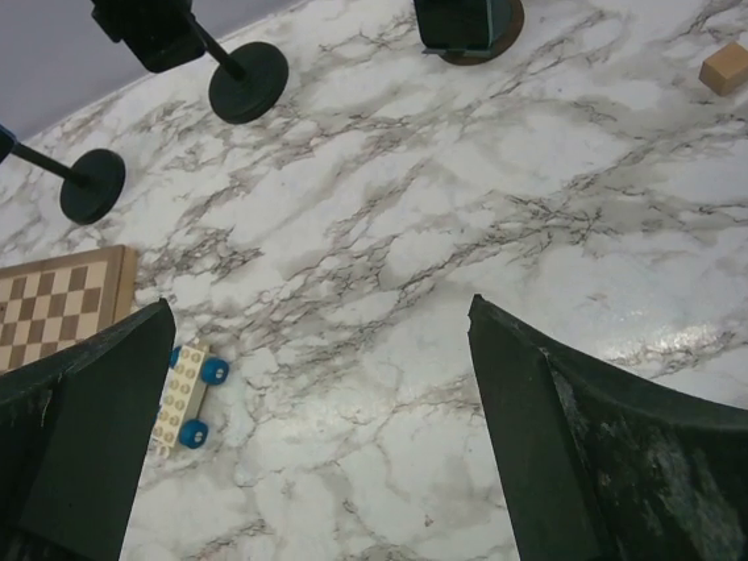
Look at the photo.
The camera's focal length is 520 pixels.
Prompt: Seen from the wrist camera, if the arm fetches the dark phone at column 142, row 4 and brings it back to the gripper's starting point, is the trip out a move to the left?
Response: Yes

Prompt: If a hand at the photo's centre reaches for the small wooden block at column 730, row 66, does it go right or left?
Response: Right

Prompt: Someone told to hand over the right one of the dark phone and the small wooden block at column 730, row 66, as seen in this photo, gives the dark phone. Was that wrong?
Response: Yes

